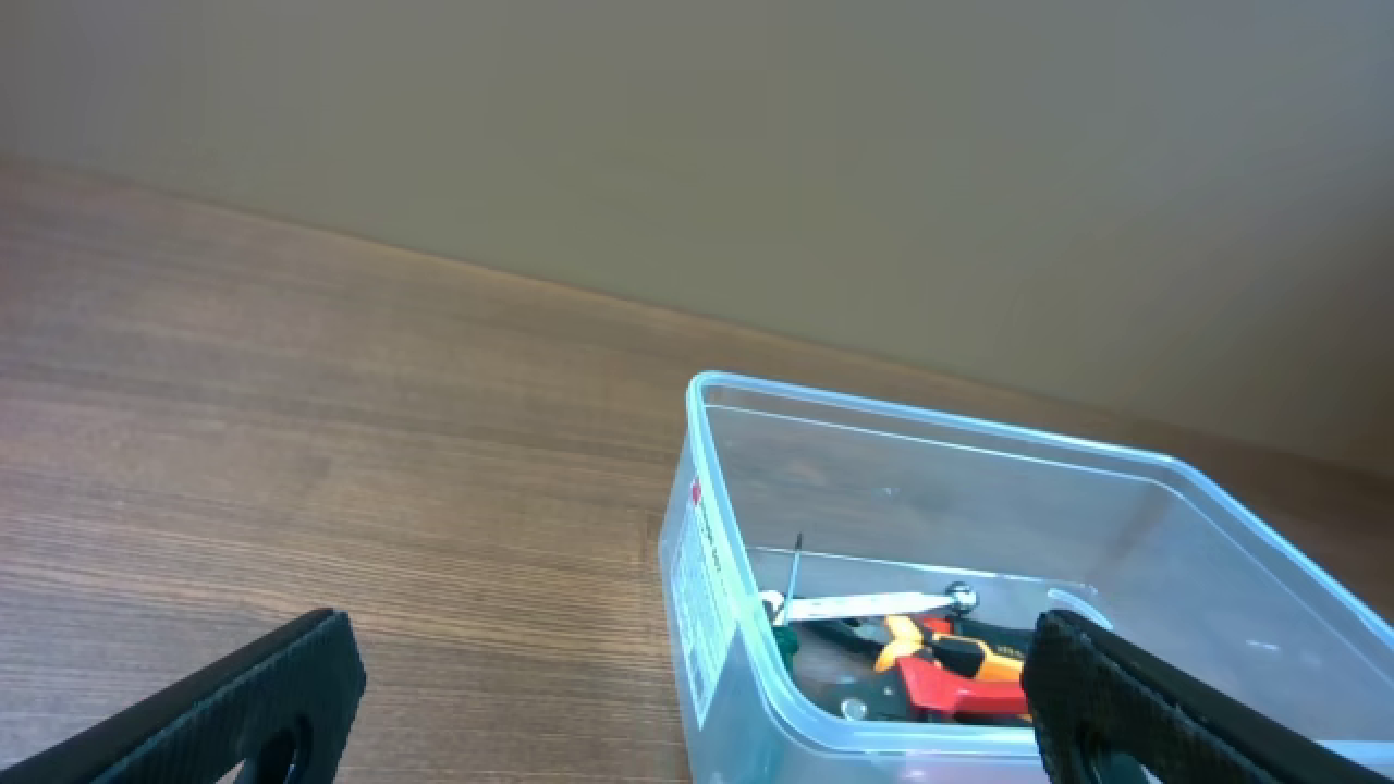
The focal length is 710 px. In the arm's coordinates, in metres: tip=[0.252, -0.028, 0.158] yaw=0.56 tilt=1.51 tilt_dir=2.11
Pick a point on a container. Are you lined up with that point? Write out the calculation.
Container: at (926, 497)
Where the gripper would land if it went straight down: below the picture
Offset right in the picture ≈ 0.166 m
Offset up in the picture ≈ 0.238 m
Picture right, in the arm's axes = (cos(yaw), sin(yaw)) = (cos(0.56), sin(0.56)) = (0.847, 0.531)
Picture up, in the arm's axes = (-sin(yaw), cos(yaw)) = (-0.531, 0.847)
Move = offset right × picture right + offset up × picture up = 0.166 × (0.847, 0.531) + 0.238 × (-0.531, 0.847) = (0.014, 0.290) m
New position = tip + move = (0.252, -0.028) + (0.014, 0.290) = (0.266, 0.262) m
Length of the move = √(0.014² + 0.290²) = 0.290 m
Lined up (within 0.02 m)? 0.290 ≥ 0.02, so no
